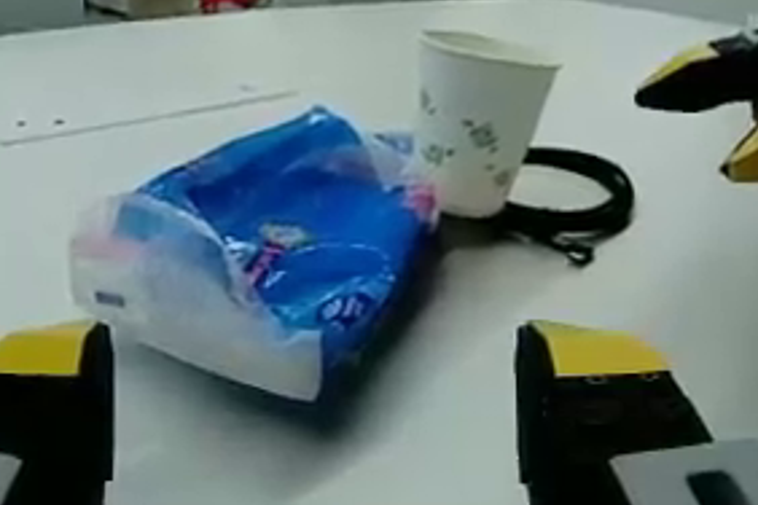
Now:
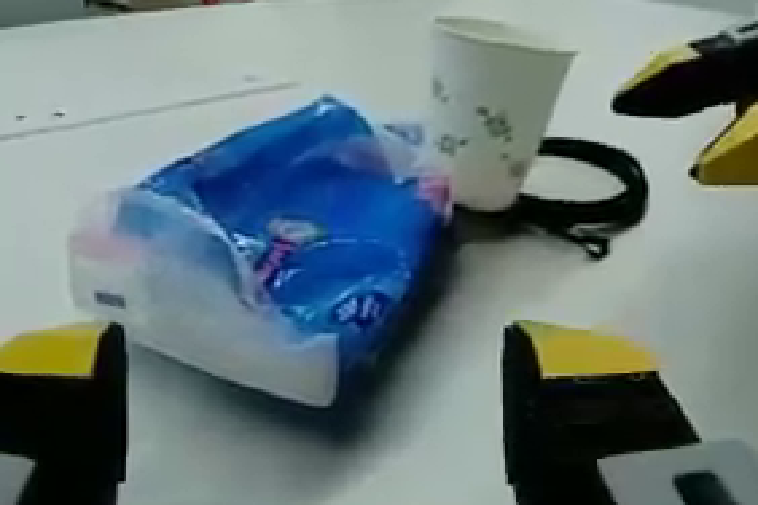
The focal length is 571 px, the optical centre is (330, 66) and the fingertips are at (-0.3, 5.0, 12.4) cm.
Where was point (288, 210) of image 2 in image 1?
[279, 216]
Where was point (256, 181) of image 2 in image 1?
[249, 188]
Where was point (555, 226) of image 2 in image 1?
[539, 234]
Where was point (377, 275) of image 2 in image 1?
[363, 277]
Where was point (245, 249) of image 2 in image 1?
[237, 252]
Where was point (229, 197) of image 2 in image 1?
[223, 203]
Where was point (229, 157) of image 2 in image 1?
[223, 164]
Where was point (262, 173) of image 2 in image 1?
[254, 180]
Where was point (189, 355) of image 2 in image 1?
[186, 353]
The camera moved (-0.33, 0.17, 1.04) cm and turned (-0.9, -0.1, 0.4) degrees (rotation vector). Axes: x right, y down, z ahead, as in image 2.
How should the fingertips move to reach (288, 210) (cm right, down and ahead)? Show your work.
Match in image 1: (279, 216)
Lens distortion: small
With the camera's turn undone = (279, 216) rotated by (0.9, 0.1, -0.4) degrees = (281, 207)
Disparity in x = 281 - 288 = -7 px, too small to triangulate
Estimated depth: about 19.2 cm
Right of the camera: about -1.4 cm
Down from the camera: about 5.0 cm
Offset = (right, down, depth) - fingertips = (-1.4, 5.0, 19.2) - (-0.3, 5.0, 12.4) = (-1.1, 0.0, 6.8) cm
Would the fingertips close on that exact spot? no
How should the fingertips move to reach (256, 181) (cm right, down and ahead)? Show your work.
Match in image 1: (249, 188)
Lens distortion: small
With the camera's turn undone = (249, 188) rotated by (0.9, 0.1, -0.4) degrees = (251, 179)
Disparity in x = 251 - 256 = -5 px, too small to triangulate
Estimated depth: about 19.4 cm
Right of the camera = (x - centre x) * depth / focal length = (256 - 330) * 19.4 / 571 = -2.5 cm
Down from the camera = (y - centre y) * depth / focal length = (181 - 66) * 19.4 / 571 = 3.9 cm
Offset = (right, down, depth) - fingertips = (-2.5, 3.9, 19.4) - (-0.3, 5.0, 12.4) = (-2.2, -1.1, 7.0) cm
Would the fingertips close on that exact spot? no
